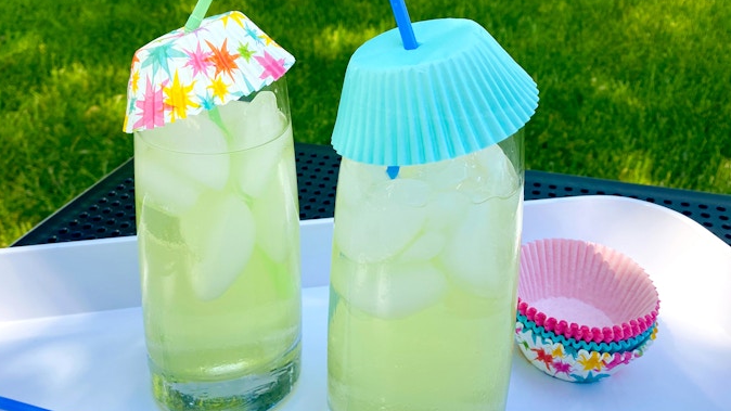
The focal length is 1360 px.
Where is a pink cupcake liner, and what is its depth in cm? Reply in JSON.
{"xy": [585, 291], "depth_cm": 66.0}
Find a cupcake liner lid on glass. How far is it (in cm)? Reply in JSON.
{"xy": [430, 97], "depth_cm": 46.2}
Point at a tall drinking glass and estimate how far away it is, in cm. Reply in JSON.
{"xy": [425, 256], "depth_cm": 49.8}
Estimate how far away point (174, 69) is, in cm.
50.2
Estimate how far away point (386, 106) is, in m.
0.466
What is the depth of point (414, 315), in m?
0.505
